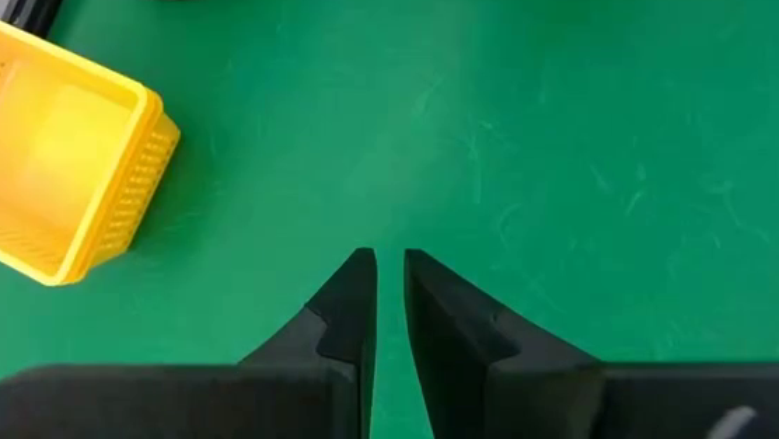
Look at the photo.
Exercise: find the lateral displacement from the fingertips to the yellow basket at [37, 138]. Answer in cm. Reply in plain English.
The side-to-side move that centers the gripper on the yellow basket at [37, 138] is 22.1 centimetres left.
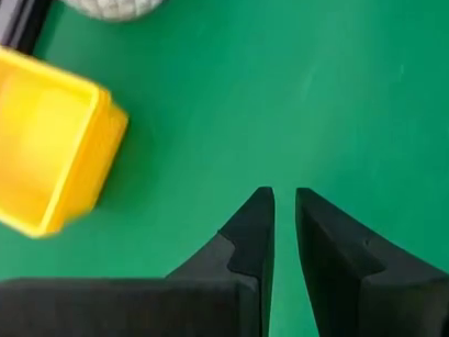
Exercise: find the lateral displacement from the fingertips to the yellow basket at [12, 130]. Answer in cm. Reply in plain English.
The side-to-side move that centers the gripper on the yellow basket at [12, 130] is 23.2 centimetres left.
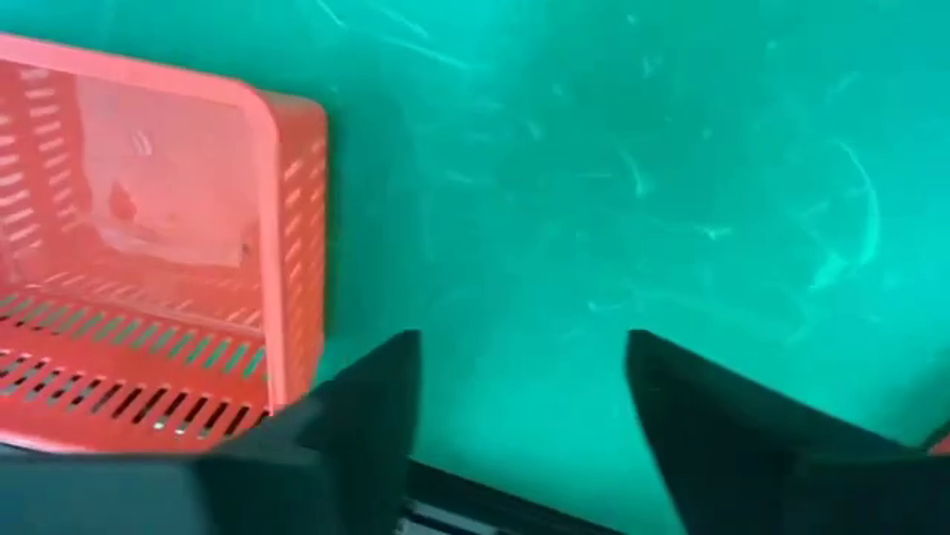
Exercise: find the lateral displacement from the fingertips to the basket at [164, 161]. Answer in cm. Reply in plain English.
The side-to-side move that centers the gripper on the basket at [164, 161] is 11.5 centimetres left.
